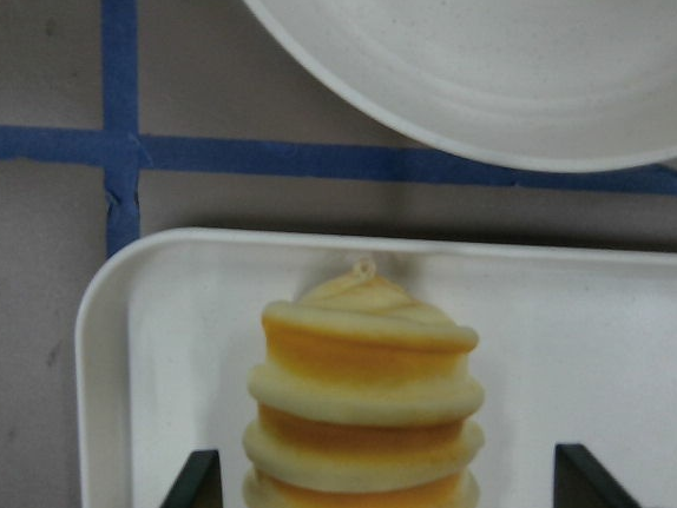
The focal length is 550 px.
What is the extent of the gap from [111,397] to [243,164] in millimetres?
82

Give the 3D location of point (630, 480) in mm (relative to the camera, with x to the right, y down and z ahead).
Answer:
(96, 74, 177)

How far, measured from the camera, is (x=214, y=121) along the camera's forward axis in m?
0.159

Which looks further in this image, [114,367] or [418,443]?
[114,367]

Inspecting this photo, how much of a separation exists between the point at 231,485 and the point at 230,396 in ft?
0.101

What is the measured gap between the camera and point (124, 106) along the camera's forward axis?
15.7 centimetres

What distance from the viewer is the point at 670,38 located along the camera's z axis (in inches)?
5.84

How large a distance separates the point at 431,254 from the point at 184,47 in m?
0.091

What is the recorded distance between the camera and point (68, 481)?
179 millimetres

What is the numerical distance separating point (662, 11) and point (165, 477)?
0.202m

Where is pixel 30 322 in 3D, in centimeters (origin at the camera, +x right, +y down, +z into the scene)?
(-9.5, 2.1, 16.9)

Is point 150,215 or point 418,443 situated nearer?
point 418,443

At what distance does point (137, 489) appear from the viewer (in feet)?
0.579

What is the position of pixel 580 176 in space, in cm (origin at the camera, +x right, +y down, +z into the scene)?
(7.2, -2.3, 16.2)

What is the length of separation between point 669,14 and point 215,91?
0.127 metres

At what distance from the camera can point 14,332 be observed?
16.9 centimetres

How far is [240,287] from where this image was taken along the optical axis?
0.165 m

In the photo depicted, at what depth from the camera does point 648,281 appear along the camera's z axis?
0.541 feet

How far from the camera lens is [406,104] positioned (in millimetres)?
138
